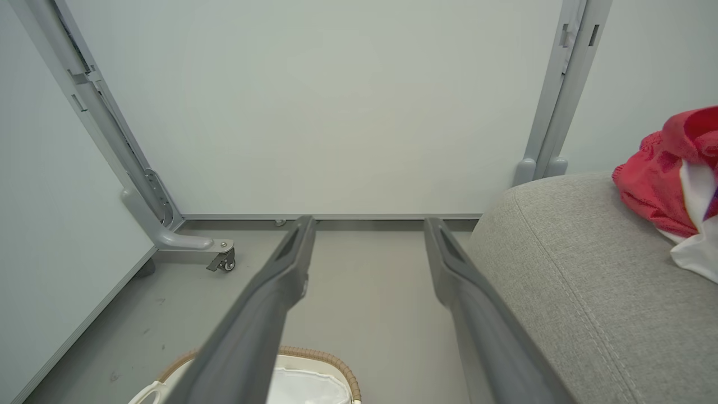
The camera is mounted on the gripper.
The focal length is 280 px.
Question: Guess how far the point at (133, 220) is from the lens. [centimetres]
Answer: Roughly 65 cm.

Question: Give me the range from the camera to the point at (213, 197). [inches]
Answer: Roughly 30 in from the viewpoint.

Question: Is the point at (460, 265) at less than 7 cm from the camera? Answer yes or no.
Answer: no

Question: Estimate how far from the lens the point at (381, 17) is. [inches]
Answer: Depth: 19 in.

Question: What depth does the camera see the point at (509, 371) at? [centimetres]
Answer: Close to 6 cm.

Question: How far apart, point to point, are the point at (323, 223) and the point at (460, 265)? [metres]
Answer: The distance is about 0.79 m.

